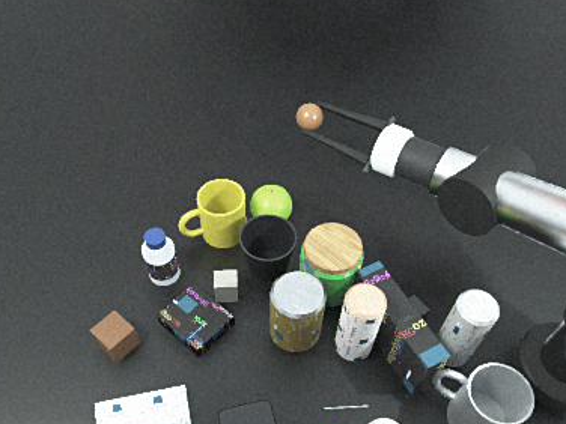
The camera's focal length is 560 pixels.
Find the difference in distance from the camera, the mug located at <219, 202> versus the spot at <237, 418>. Use centimeters. Digits only.

20.2

Find the difference in distance from the camera, the spot at <303, 145> versus the spot at <554, 382>. Use centimeters. Digits only.

31.7

Find the difference in distance from the camera, the spot at <386, 130> versus the spot at <480, 321>. Use centimeters. Digits only.

15.4

Tell me how far into the scene the spot at <470, 403> sits, measured from the camera. Use centimeters. Digits only.

66.6

How far into the scene is the spot at <286, 8>, counting from the camera in centimeters? Digits only.

133.1

